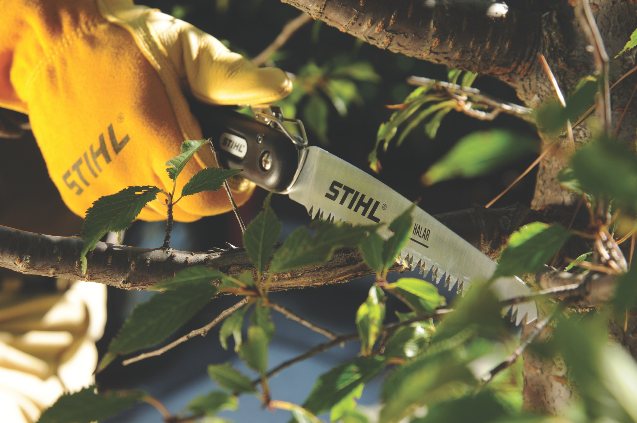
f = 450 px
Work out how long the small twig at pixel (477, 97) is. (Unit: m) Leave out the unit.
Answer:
0.086
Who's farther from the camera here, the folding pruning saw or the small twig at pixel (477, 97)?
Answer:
small twig
